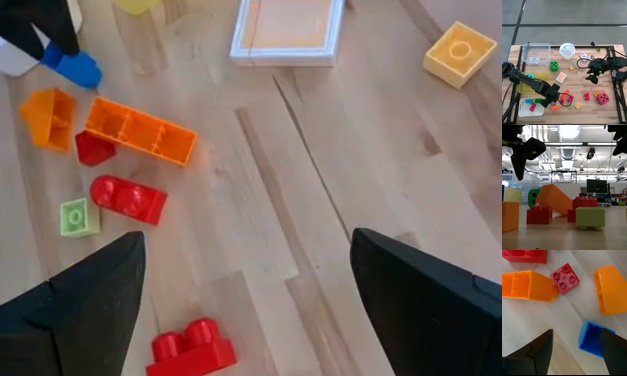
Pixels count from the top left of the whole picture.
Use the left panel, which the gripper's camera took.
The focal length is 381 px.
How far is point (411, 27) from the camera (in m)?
0.302
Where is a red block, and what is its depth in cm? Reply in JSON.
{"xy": [190, 354], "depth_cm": 28.0}
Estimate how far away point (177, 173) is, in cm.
35.4
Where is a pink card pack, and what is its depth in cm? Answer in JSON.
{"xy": [289, 24], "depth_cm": 32.3}
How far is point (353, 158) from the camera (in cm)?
29.7
